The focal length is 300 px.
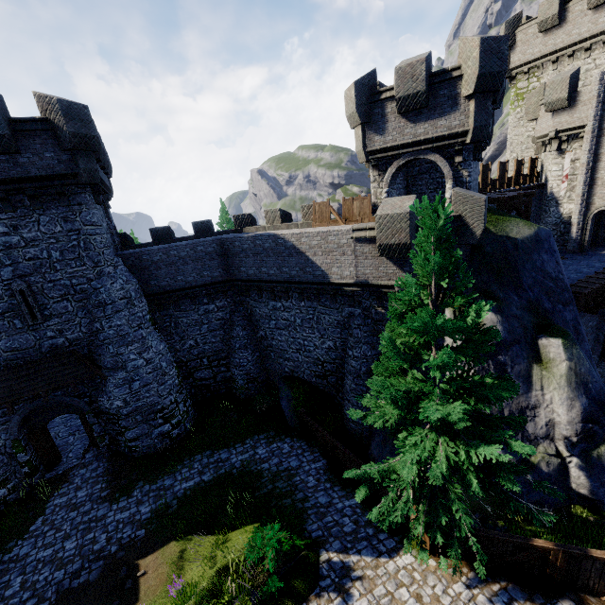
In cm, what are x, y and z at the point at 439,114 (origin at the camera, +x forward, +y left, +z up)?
(1373, -620, 852)

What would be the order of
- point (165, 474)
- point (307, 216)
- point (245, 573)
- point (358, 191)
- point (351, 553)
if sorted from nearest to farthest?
point (245, 573) → point (351, 553) → point (165, 474) → point (307, 216) → point (358, 191)

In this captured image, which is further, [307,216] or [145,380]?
[307,216]

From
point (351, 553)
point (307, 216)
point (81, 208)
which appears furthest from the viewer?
point (307, 216)

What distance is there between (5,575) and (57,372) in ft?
25.1

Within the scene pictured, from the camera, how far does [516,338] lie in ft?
40.7

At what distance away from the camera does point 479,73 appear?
12086mm

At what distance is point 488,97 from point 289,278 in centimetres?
1182

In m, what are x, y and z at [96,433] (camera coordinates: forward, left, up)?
(16.33, 11.10, -7.07)

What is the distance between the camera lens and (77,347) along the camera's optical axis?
15.2 m

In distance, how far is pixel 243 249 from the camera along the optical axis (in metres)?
17.2

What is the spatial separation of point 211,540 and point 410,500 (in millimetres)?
8295

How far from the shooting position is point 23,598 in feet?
35.1

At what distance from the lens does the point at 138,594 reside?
10422mm

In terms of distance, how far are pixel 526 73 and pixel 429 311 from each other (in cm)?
3039

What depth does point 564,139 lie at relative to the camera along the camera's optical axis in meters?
20.9

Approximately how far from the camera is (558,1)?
71.6ft

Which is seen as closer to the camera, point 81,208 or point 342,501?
point 342,501

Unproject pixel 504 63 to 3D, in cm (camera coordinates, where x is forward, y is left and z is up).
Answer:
(1218, -813, 961)

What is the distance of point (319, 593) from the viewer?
27.1 feet

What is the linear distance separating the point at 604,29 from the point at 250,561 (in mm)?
35982

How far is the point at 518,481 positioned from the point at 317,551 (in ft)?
27.7

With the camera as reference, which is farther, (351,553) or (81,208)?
(81,208)
